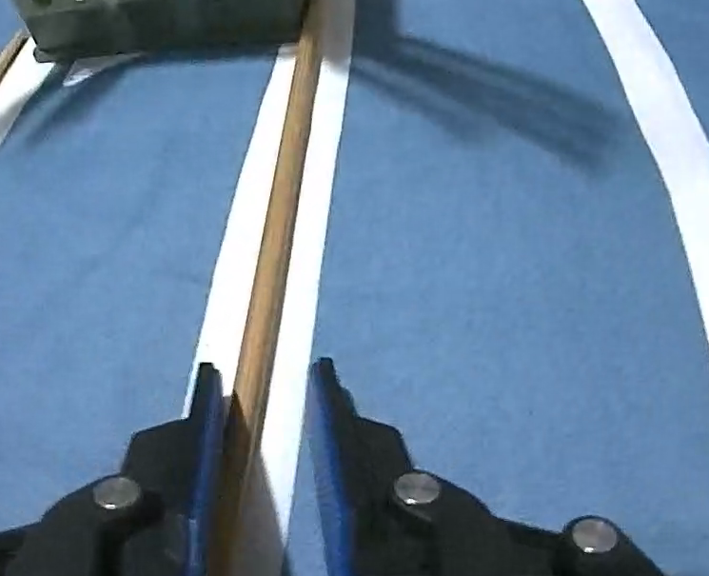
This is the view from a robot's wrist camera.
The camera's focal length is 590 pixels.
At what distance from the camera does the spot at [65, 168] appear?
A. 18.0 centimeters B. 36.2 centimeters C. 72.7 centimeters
A.

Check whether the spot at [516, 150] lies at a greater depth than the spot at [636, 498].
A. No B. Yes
B.

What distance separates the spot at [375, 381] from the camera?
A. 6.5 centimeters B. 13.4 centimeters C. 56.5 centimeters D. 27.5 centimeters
B.

